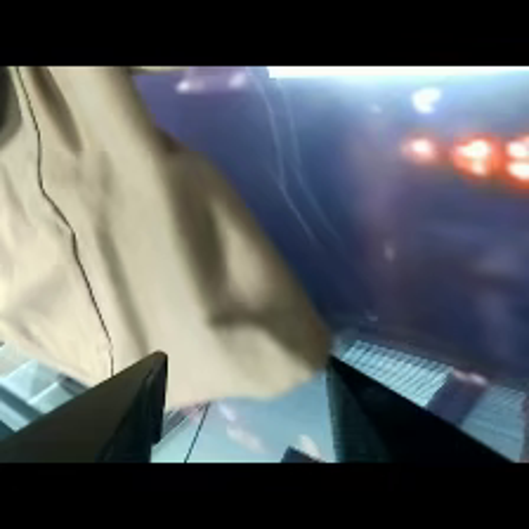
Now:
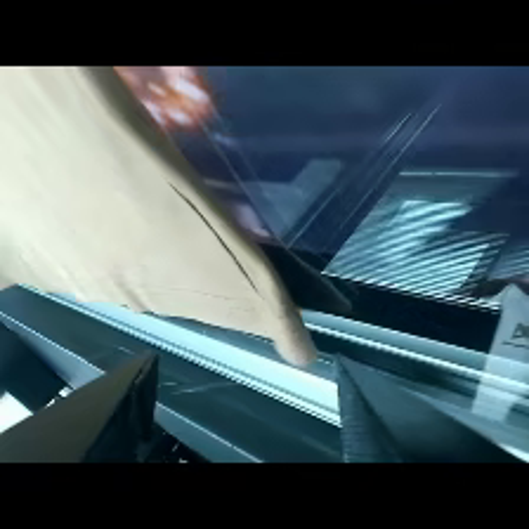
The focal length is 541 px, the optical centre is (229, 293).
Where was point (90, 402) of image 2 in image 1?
on the gripper
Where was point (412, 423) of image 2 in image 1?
on the gripper
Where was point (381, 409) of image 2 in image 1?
on the gripper
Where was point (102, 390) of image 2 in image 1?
on the gripper
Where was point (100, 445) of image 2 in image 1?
on the gripper
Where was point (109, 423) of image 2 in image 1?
on the gripper
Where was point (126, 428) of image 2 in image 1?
on the gripper
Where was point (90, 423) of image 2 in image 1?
on the gripper
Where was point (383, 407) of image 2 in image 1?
on the gripper
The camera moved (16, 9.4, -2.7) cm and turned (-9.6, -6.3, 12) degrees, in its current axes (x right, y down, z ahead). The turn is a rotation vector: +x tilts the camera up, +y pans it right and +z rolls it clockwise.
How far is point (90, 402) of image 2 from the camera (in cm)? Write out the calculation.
Same point in image 1: it moves with the camera, so can't triangulate
Depth ≈ 12.5 cm
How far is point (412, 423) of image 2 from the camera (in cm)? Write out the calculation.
Same point in image 1: it moves with the camera, so can't triangulate
Depth ≈ 11.4 cm
